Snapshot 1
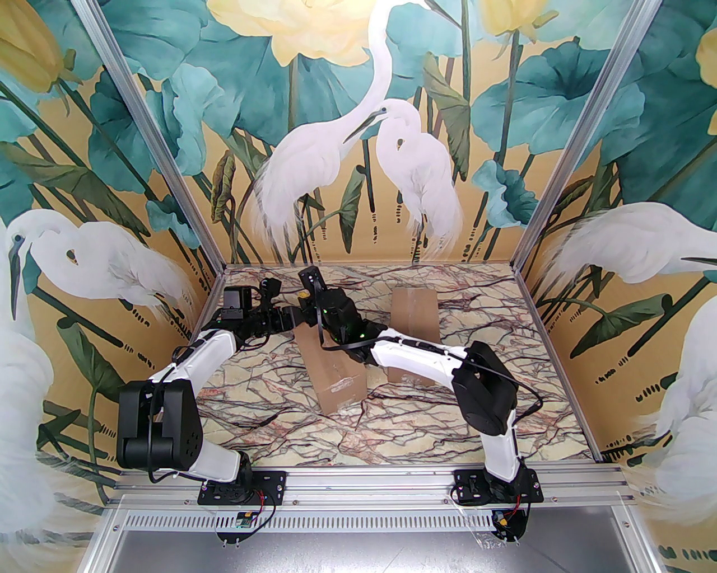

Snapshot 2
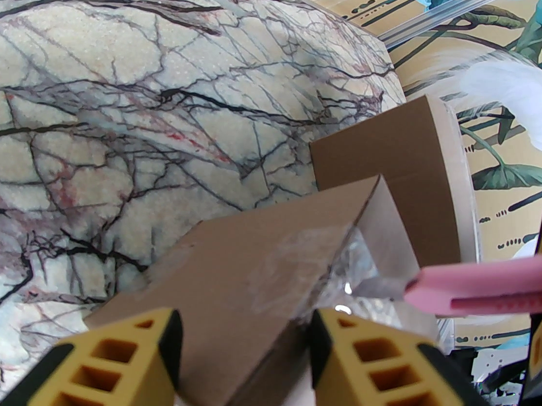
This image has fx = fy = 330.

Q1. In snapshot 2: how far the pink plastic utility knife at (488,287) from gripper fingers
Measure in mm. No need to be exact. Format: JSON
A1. {"estimate_mm": 78}

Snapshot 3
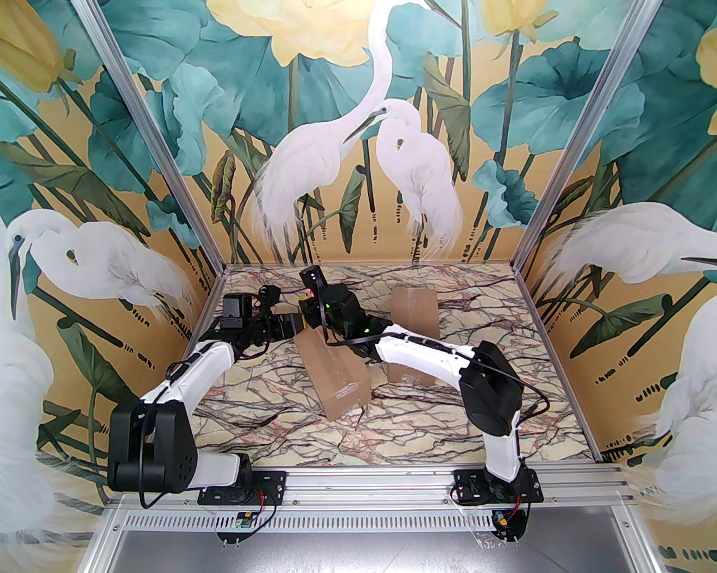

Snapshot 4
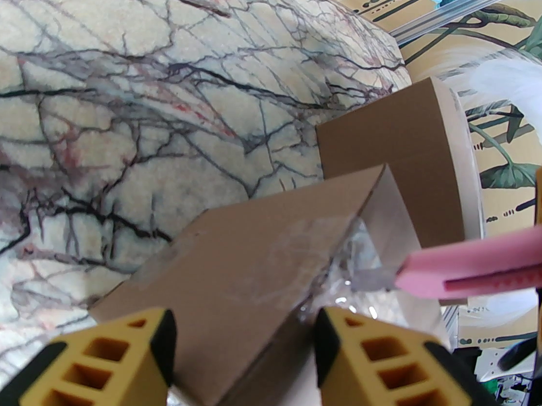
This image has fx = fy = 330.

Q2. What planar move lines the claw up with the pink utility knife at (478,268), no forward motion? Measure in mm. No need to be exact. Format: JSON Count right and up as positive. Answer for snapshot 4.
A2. {"right_mm": 66, "up_mm": 28}

